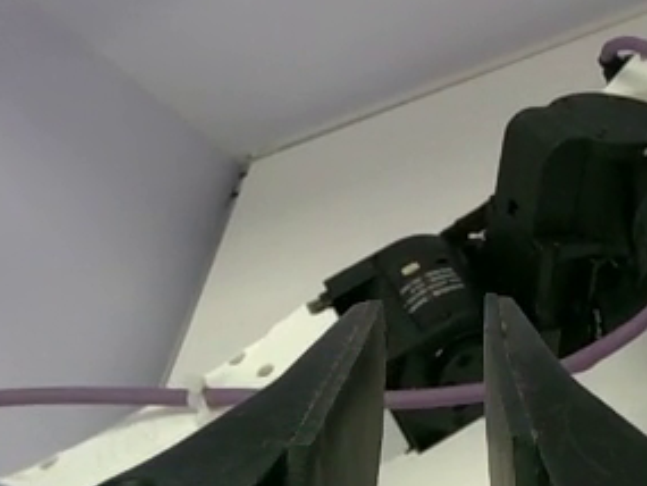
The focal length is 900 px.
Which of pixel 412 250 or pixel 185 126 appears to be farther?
pixel 185 126

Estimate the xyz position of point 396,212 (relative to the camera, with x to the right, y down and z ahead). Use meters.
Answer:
(0.069, -0.029, 0.832)

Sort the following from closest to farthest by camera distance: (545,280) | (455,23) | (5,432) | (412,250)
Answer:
(545,280) → (412,250) → (455,23) → (5,432)

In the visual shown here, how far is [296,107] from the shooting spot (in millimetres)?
1038

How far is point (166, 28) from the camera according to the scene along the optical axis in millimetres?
989

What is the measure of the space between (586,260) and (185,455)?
295 mm

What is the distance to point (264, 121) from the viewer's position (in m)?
1.080

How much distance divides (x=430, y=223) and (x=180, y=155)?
0.420m

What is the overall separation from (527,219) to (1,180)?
72.3 centimetres

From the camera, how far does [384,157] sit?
89.1 centimetres

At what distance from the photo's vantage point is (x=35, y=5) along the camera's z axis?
3.321 feet

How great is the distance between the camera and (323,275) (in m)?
0.859

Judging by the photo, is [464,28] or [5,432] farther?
[5,432]

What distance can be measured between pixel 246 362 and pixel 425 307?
0.081 m

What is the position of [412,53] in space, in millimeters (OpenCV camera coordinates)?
(90, -191, 896)

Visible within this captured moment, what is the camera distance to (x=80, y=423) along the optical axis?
970 mm

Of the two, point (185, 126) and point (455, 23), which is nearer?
point (455, 23)

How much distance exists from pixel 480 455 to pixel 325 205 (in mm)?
375

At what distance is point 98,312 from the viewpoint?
1003mm

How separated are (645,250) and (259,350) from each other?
169mm

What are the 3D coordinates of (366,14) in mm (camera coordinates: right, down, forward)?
(43, -223, 871)

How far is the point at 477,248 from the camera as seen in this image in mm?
396

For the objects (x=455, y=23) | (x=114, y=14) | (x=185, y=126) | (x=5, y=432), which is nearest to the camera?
(x=455, y=23)
